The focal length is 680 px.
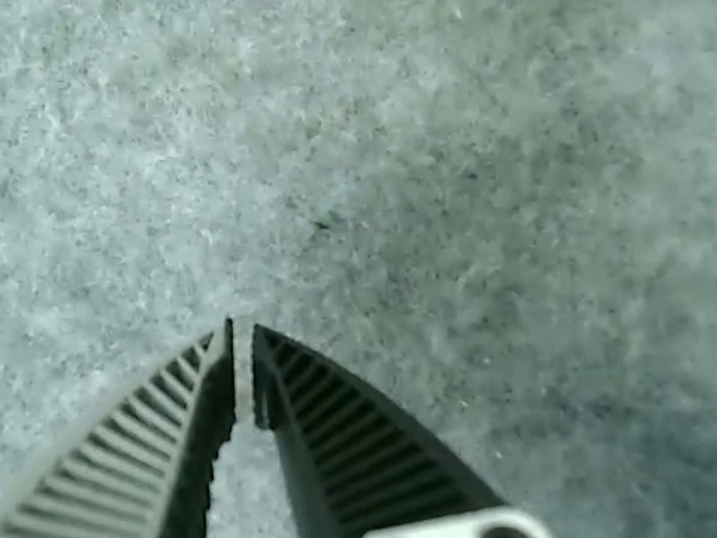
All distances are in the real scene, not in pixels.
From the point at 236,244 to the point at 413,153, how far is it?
44 millimetres

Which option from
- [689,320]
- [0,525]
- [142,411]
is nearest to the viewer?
[0,525]

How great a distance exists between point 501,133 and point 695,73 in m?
0.040

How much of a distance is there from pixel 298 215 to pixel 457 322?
0.041 metres

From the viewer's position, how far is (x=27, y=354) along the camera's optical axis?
15.5 centimetres

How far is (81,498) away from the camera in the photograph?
0.081 meters

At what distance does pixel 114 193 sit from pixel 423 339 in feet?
0.259

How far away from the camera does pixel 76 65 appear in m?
0.158

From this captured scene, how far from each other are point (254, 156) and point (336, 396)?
0.223ft

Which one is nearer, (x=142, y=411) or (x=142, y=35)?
(x=142, y=411)

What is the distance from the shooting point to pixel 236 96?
0.504 ft

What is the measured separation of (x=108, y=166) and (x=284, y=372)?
0.077 m

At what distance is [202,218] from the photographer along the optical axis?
0.153m

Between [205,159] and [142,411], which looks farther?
[205,159]

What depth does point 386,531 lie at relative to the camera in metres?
0.081

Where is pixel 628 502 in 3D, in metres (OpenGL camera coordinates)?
(0.052, -0.045, -0.141)

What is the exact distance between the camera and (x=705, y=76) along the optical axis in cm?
14.5

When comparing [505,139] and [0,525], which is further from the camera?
[505,139]

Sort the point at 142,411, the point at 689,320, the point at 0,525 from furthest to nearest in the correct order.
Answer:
the point at 689,320 > the point at 142,411 > the point at 0,525

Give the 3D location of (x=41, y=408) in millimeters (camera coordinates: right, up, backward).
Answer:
(-73, -32, -154)

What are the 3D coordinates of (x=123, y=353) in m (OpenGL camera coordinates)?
(-0.054, -0.019, -0.153)

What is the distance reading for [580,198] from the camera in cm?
14.6

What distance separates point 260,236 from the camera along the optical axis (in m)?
0.151
